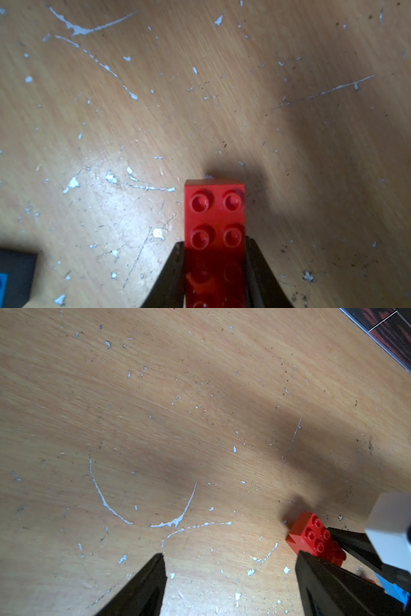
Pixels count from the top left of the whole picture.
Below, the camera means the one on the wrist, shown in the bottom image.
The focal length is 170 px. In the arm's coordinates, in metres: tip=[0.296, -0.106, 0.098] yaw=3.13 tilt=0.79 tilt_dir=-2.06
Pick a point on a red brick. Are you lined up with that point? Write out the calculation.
Red brick: at (314, 539)
Going straight down, the gripper lands at: (189, 533)
Offset right in the picture ≈ 0.131 m
Offset up in the picture ≈ -0.009 m
Picture right, in the arm's axes = (cos(yaw), sin(yaw)) = (cos(3.13), sin(3.13)) = (-1.000, 0.012)
Picture up, in the arm's axes = (-sin(yaw), cos(yaw)) = (-0.012, -1.000)
Move = offset right × picture right + offset up × picture up = 0.131 × (-1.000, 0.012) + (-0.009) × (-0.012, -1.000) = (-0.131, 0.011) m
New position = tip + move = (0.296, -0.106) + (-0.131, 0.011) = (0.165, -0.095) m
Distance to move = √((-0.131)² + 0.011²) = 0.131 m
Lined up (within 0.02 m)? 0.131 ≥ 0.02, so no
